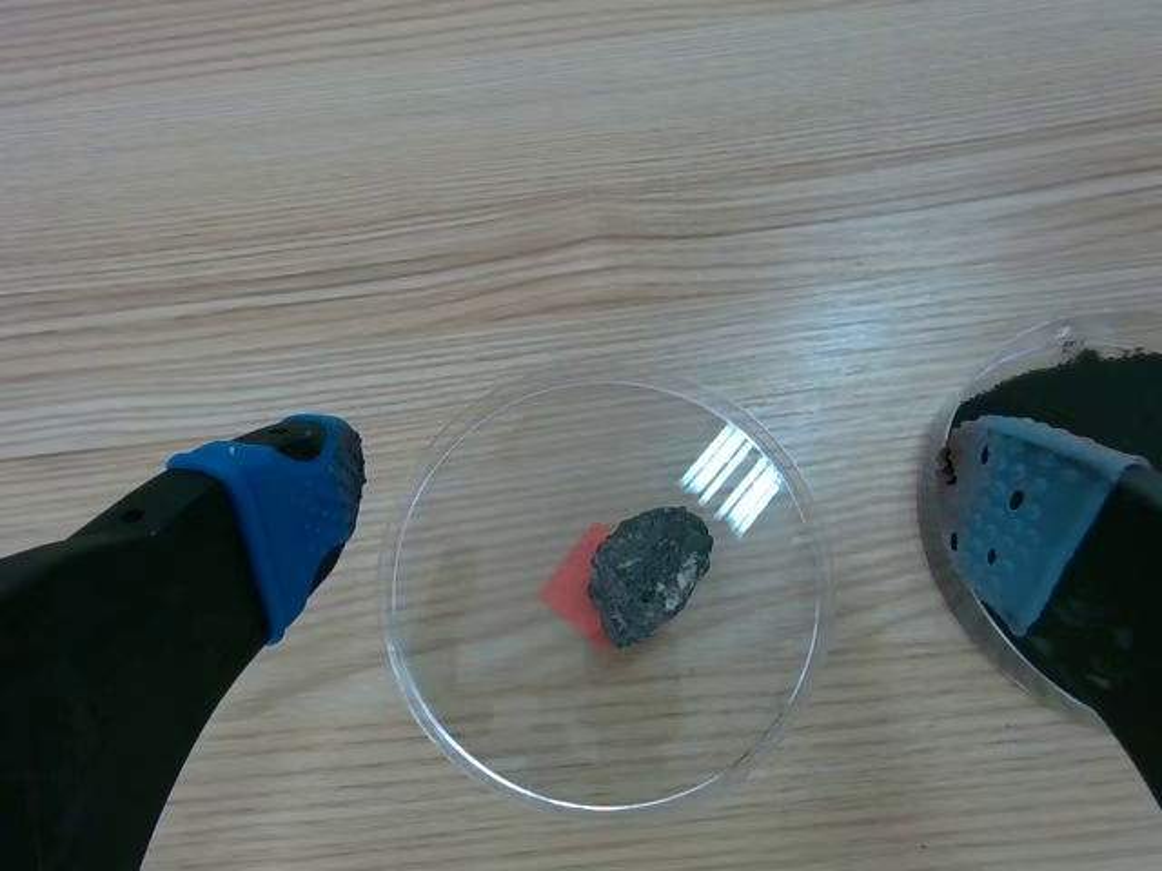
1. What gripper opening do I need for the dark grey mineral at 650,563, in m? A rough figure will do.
0.02
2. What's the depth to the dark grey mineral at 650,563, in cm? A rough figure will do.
15
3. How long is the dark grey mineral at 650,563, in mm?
30
